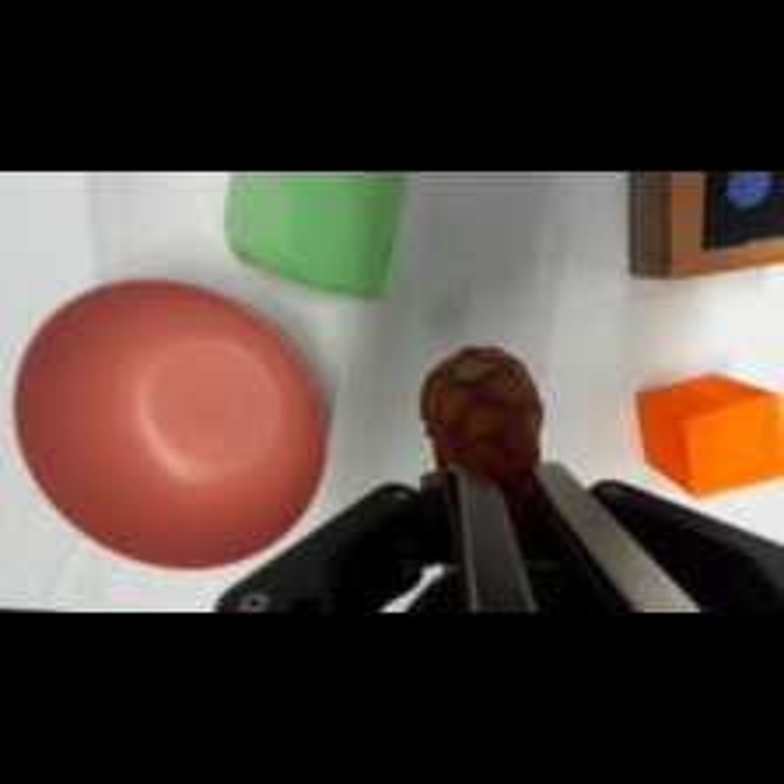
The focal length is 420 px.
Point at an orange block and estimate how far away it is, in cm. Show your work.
Position in the image: (712, 432)
Opposite edges: (700, 380), (727, 489)
Span in pixels = √((727 - 700)² + (489 - 380)²) = 112 px
Physical span ≈ 7.2 cm
Distance from the camera = focal length · physical span / span in pixels = 420 · 7.2 / 112 = 27.0 cm
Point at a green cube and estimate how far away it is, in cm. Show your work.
Position in the image: (316, 229)
Opposite edges: (225, 234), (393, 234)
Span in pixels = 393 - 225 = 168 px
Physical span ≈ 9.9 cm
Distance from the camera = focal length · physical span / span in pixels = 420 · 9.9 / 168 = 24.8 cm
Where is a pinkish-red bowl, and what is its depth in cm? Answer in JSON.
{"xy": [166, 421], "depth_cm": 30.0}
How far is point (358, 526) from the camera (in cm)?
9.9
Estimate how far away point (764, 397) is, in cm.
25.3
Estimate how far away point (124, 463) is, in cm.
29.0
